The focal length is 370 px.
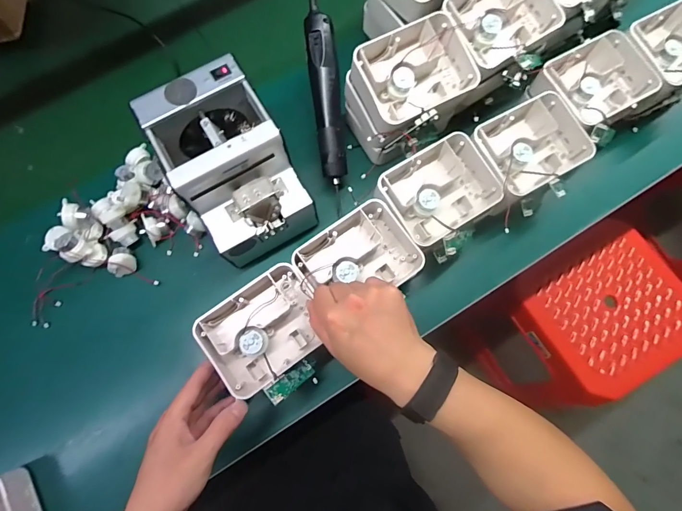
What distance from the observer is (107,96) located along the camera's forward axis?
61.4 centimetres

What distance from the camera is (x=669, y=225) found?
4.038 feet

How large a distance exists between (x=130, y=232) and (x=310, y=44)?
33.6cm

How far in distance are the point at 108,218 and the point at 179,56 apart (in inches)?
12.38

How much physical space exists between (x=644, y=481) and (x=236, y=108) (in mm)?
1490

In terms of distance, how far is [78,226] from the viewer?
0.482m

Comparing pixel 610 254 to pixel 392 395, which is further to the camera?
pixel 610 254

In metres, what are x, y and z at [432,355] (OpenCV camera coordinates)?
(0.083, 0.092, 0.341)

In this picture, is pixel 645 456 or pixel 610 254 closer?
pixel 610 254

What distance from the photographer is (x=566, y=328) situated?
2.325ft

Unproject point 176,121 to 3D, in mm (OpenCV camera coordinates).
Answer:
(-181, -148, 413)

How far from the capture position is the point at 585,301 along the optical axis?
72.0 cm

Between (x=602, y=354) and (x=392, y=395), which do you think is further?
(x=602, y=354)

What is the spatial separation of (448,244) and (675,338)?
0.581 m

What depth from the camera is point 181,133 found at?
43.0 centimetres

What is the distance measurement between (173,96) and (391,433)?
54.8 cm

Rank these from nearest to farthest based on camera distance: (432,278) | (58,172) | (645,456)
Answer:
(432,278), (58,172), (645,456)

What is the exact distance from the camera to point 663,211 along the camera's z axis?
121.5 cm

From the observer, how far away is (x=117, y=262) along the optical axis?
0.480 meters

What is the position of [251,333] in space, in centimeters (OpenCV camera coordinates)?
(-9.5, 8.3, 40.0)

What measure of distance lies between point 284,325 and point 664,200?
4.538 feet

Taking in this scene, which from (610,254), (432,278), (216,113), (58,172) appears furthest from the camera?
(610,254)

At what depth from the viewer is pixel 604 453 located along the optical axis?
1169mm
